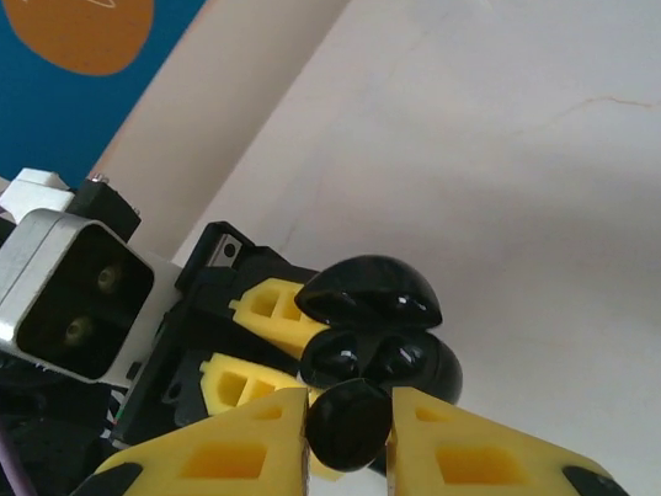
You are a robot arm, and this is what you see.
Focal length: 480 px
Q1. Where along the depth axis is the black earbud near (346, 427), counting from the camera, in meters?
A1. 0.083 metres

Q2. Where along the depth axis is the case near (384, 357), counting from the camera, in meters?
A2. 0.136 metres

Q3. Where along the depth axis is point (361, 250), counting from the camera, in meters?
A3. 0.401 metres

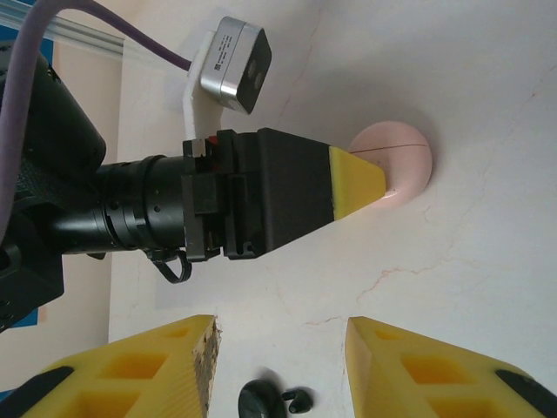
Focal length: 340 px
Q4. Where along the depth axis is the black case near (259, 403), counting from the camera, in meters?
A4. 0.273 metres

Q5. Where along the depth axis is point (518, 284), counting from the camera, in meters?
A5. 0.154 metres

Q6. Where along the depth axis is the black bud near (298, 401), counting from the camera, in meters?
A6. 0.249 metres

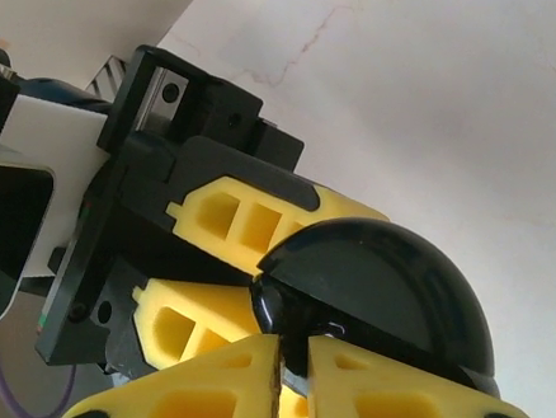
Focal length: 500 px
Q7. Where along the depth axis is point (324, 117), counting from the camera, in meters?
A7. 0.387 metres

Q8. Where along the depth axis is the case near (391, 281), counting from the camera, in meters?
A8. 0.087 metres

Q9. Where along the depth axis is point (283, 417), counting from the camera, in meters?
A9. 0.116 metres

